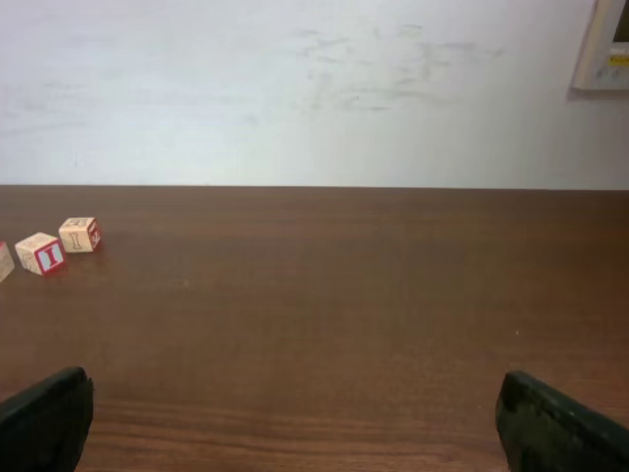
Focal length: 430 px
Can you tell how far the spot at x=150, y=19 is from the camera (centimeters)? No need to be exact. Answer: 52 centimeters
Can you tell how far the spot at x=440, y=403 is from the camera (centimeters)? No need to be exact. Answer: 30 centimeters
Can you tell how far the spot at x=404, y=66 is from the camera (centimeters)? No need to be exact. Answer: 55 centimeters
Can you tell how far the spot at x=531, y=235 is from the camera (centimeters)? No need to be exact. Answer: 52 centimeters
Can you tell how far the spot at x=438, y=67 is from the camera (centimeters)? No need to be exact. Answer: 55 centimeters
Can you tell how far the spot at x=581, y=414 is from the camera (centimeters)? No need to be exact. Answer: 7 centimeters
